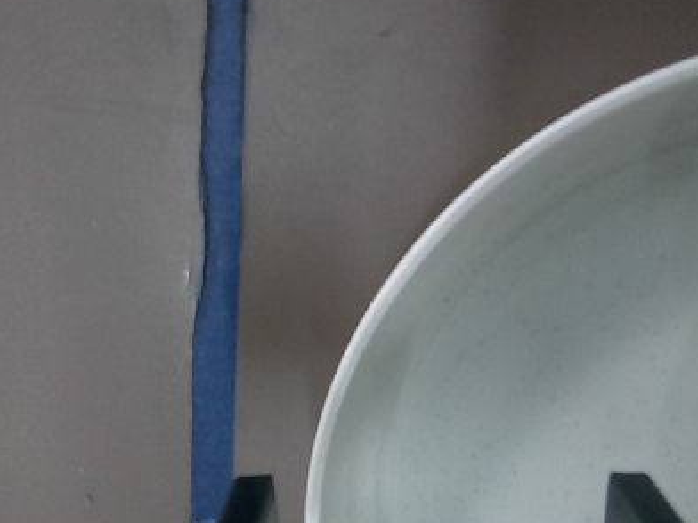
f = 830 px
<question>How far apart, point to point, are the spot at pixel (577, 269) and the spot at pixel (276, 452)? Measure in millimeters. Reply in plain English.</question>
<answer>Estimated: 82 millimetres.</answer>
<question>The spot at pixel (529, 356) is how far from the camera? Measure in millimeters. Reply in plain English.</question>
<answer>Depth: 185 millimetres.</answer>
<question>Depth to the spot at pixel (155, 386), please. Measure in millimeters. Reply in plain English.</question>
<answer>Maybe 194 millimetres.</answer>
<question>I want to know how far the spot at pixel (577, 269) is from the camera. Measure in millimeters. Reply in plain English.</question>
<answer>Its depth is about 179 millimetres.</answer>
